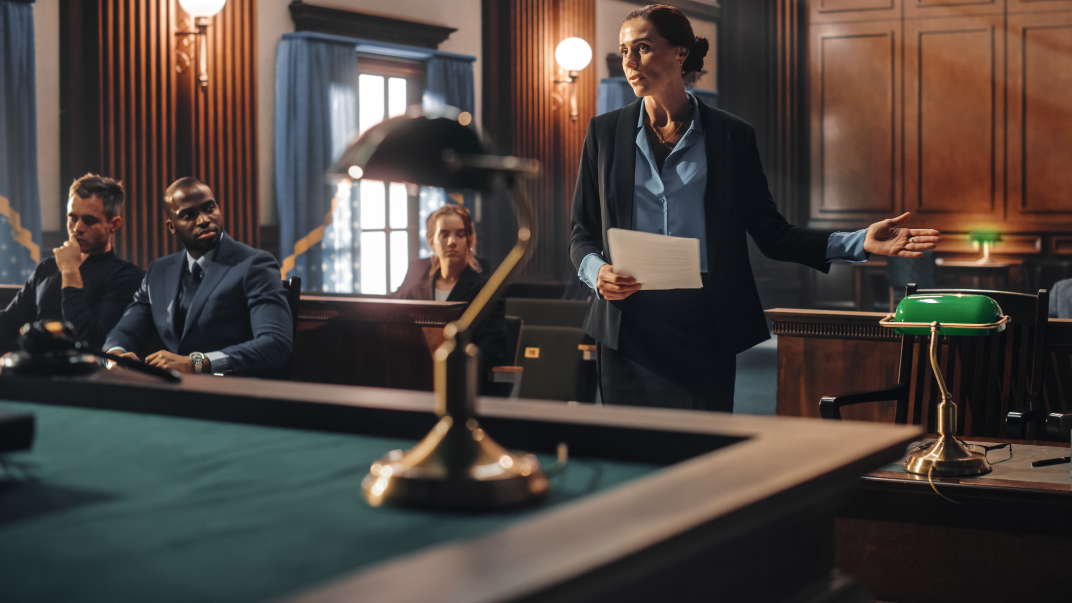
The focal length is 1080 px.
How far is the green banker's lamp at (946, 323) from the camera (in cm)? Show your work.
Edge pixels: (945, 293), (945, 475)
Real size ≈ 38.7 cm
Size in pixels = 475 - 293 = 182 px
Depth = focal length · real size / size in pixels = 1080 · 38.7 / 182 = 229.6 cm
